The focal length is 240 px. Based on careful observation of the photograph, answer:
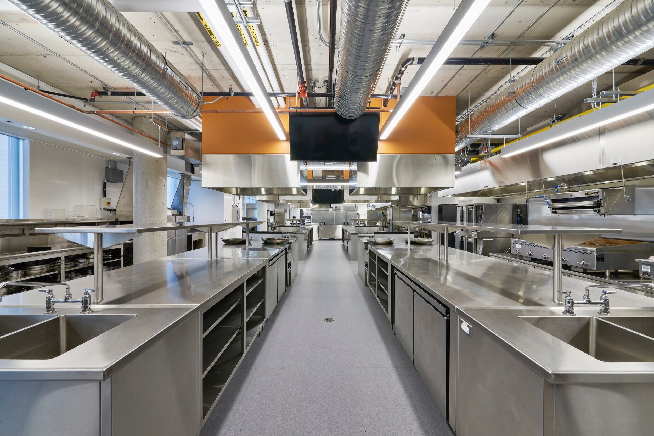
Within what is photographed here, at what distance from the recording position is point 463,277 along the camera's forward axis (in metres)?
2.02

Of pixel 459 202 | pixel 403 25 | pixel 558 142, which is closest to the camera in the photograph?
pixel 403 25

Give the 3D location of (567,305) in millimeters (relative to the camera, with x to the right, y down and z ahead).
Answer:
(1245, 455, 1229)

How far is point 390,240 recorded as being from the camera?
4285 millimetres

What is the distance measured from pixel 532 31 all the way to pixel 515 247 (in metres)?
2.95

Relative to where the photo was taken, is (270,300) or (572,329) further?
(270,300)

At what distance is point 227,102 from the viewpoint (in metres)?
3.79

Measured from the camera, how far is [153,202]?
4516 mm

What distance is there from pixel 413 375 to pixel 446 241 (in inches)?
55.4

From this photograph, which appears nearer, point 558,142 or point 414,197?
point 558,142

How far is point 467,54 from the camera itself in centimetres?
288

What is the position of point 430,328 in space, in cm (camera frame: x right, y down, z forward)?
(73, 77, 166)

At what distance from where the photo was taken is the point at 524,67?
3.05m

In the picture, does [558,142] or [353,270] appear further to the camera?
[353,270]

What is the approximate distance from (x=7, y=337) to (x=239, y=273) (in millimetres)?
1248

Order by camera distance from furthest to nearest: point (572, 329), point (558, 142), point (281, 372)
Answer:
point (558, 142)
point (281, 372)
point (572, 329)

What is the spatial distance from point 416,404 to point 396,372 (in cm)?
35

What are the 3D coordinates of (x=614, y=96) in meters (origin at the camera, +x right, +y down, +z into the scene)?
(3.16, -1.34, 2.61)

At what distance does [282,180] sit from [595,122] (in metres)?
3.62

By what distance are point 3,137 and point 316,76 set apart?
17.4 ft

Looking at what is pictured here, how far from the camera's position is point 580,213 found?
319cm

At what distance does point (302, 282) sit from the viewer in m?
4.75

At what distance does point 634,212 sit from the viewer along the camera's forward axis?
283cm
